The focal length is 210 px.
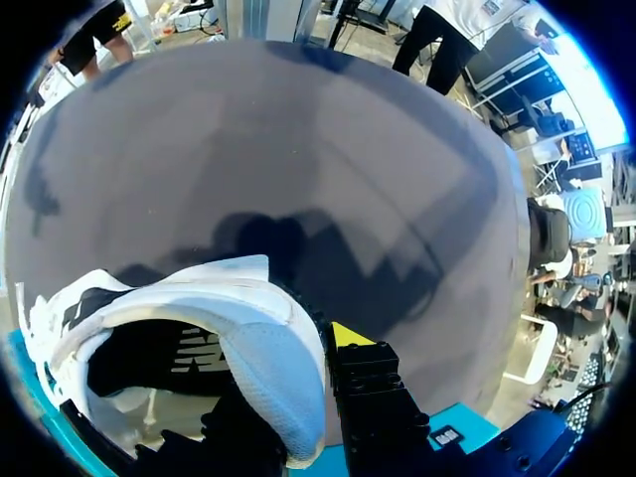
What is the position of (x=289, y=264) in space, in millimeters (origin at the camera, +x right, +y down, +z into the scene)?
(-28, 22, 215)

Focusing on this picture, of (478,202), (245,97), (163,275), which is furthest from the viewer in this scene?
(478,202)

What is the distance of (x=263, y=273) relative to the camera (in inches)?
4.46

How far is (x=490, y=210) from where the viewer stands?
0.301m

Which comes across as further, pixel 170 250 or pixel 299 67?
pixel 299 67

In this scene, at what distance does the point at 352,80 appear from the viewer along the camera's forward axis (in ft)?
0.803

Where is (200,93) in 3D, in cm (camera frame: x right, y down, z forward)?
(-15.6, -20.1, 19.7)

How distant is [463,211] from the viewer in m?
0.278

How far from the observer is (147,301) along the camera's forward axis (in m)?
0.063

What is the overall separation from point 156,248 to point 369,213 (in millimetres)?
247

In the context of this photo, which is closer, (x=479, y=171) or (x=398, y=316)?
(x=398, y=316)

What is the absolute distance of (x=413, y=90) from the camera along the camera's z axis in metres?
0.273

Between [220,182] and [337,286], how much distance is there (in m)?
0.171

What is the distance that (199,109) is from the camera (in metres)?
0.197

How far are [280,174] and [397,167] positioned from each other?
153mm

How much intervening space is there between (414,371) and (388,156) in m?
0.310

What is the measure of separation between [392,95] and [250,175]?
0.256 m

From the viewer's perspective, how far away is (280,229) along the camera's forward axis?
0.215 metres

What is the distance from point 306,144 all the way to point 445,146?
24.0cm

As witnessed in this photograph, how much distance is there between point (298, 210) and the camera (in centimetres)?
22.0

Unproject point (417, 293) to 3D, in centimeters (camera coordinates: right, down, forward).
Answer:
(13.4, 6.6, 24.9)

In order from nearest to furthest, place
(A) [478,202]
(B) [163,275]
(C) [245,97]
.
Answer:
(B) [163,275] → (C) [245,97] → (A) [478,202]

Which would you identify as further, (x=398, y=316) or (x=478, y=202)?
(x=478, y=202)
